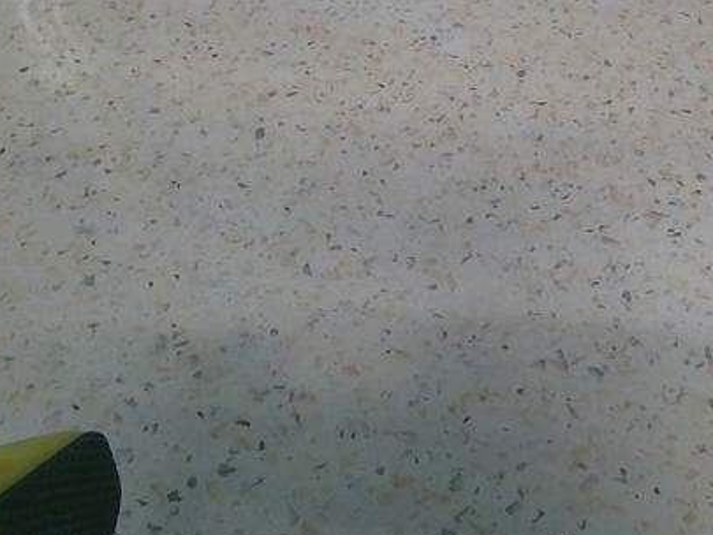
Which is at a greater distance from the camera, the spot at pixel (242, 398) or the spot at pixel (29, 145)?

It's the spot at pixel (29, 145).

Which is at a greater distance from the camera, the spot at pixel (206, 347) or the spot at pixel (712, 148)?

It's the spot at pixel (712, 148).

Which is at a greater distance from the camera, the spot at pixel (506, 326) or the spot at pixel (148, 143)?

It's the spot at pixel (148, 143).

